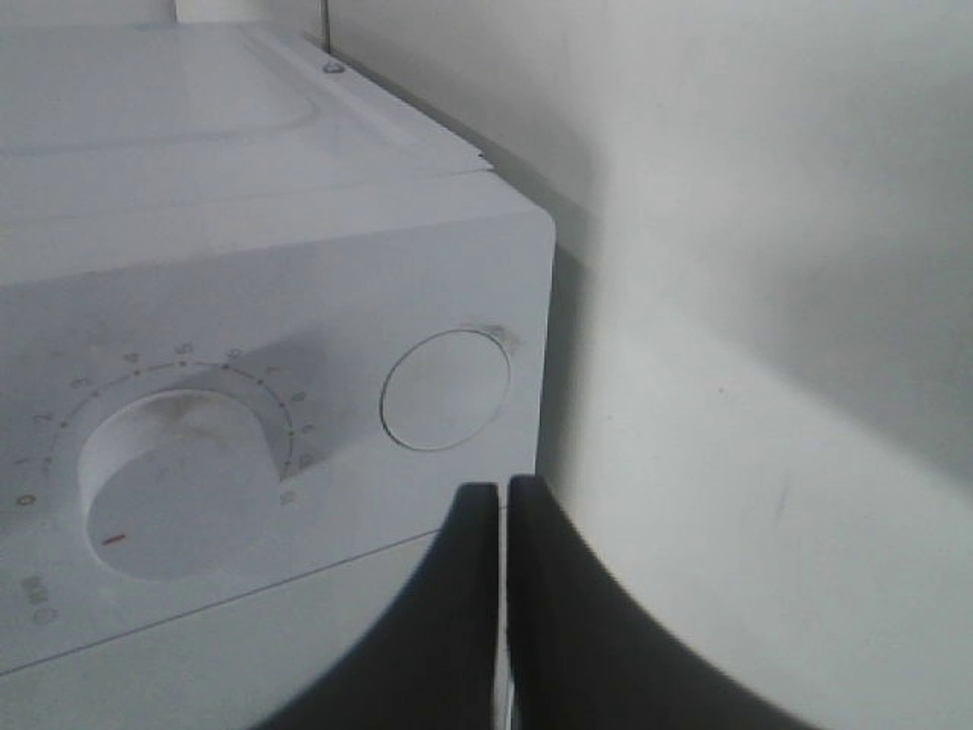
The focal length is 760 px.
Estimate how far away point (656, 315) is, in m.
0.18
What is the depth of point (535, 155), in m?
0.22
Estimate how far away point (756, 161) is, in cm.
14.7
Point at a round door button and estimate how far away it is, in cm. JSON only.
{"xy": [443, 390], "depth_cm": 18.9}
